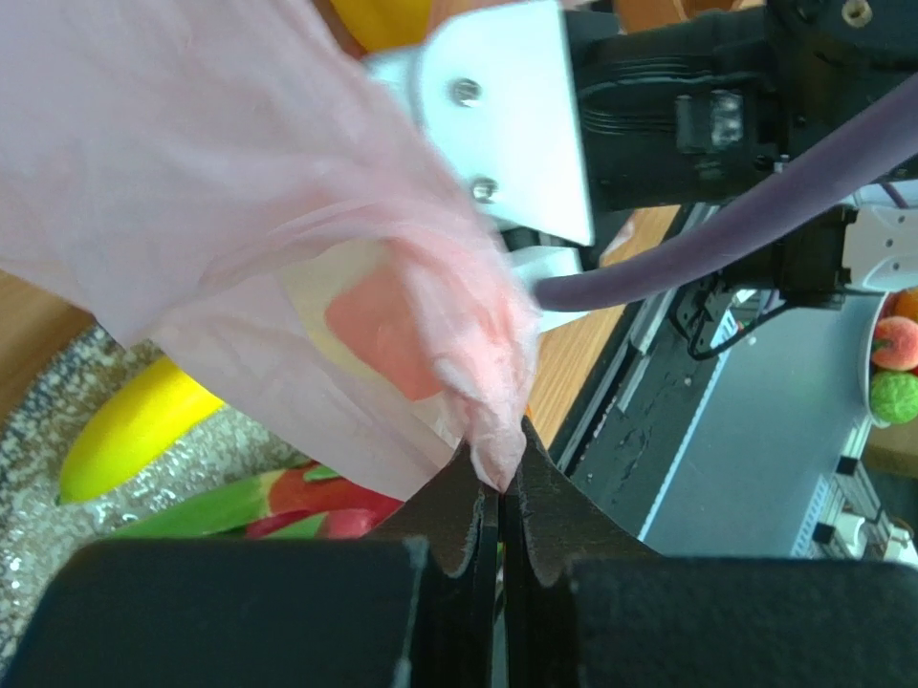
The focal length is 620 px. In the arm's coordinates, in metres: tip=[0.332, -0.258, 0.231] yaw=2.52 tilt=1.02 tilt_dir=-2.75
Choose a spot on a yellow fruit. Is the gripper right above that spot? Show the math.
Yellow fruit: at (155, 409)
Going straight down, the gripper lands at: (227, 361)
Gap right in the image ≈ -0.040 m
Gap up in the image ≈ -0.016 m
Image right, in the arm's axes = (cos(yaw), sin(yaw)) = (cos(2.52), sin(2.52)) = (-0.813, 0.582)
Image up, in the arm's axes = (-sin(yaw), cos(yaw)) = (-0.582, -0.813)
Move = gap right × image right + gap up × image up = -0.040 × (-0.813, 0.582) + (-0.016) × (-0.582, -0.813) = (0.042, -0.010) m
New position = tip + move = (0.332, -0.258) + (0.042, -0.010) = (0.374, -0.268) m
Length of the move = √(0.042² + (-0.010)²) = 0.043 m
Lined up (within 0.02 m)? 0.043 ≥ 0.02, so no
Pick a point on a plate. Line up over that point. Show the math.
Plate: at (27, 533)
Going straight down, the gripper lands at: (227, 361)
Gap right in the image ≈ -0.084 m
Gap up in the image ≈ -0.068 m
Image right, in the arm's axes = (cos(yaw), sin(yaw)) = (cos(2.52), sin(2.52)) = (-0.813, 0.582)
Image up, in the arm's axes = (-sin(yaw), cos(yaw)) = (-0.582, -0.813)
Move = gap right × image right + gap up × image up = -0.084 × (-0.813, 0.582) + (-0.068) × (-0.582, -0.813) = (0.108, 0.006) m
New position = tip + move = (0.332, -0.258) + (0.108, 0.006) = (0.440, -0.252) m
Length of the move = √(0.108² + 0.006²) = 0.108 m
Lined up before the move (within 0.02 m)? 0.108 ≥ 0.02, so no
